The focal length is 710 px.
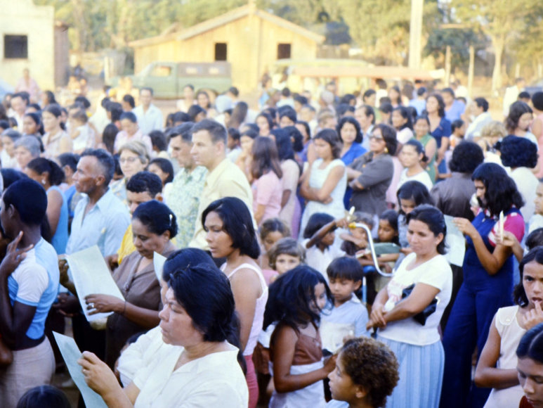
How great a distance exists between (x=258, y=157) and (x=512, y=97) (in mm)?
9278

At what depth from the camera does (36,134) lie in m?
8.80

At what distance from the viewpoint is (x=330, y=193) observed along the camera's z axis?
21.8 ft

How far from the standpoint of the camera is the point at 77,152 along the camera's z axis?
8.98 m

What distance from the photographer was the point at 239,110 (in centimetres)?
1052

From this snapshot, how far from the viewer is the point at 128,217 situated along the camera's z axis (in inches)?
195

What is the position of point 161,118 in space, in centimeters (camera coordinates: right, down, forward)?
(-174, -135, 1119)

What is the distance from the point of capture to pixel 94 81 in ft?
125

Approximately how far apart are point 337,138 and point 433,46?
29234 mm

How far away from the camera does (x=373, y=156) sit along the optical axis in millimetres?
7163

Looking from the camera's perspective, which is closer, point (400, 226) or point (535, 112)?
point (400, 226)

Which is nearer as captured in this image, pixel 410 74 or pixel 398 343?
pixel 398 343

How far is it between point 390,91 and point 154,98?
606 inches

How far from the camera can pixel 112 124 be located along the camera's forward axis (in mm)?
9021

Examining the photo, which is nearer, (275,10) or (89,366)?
(89,366)

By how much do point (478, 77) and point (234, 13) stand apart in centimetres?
1168

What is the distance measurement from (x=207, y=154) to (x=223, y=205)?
1477mm

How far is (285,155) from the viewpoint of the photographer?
7.12m

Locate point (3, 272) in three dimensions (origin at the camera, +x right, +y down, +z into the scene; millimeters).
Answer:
(-1346, 344, 3551)

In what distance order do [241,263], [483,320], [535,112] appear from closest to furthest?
[241,263] → [483,320] → [535,112]

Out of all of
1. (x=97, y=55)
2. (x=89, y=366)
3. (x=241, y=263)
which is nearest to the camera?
(x=89, y=366)

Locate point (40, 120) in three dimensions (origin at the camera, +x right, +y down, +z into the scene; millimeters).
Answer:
(-2919, -1052, 8946)

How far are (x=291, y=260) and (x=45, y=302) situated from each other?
5.82 feet
